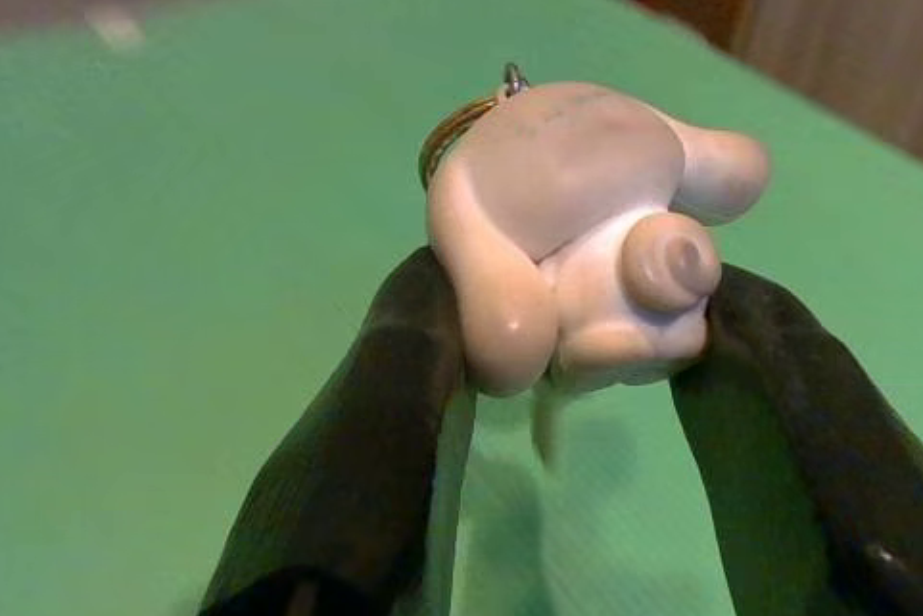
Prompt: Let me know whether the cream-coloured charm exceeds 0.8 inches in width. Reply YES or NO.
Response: YES

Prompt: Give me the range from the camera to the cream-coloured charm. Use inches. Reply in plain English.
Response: 3.4 inches.

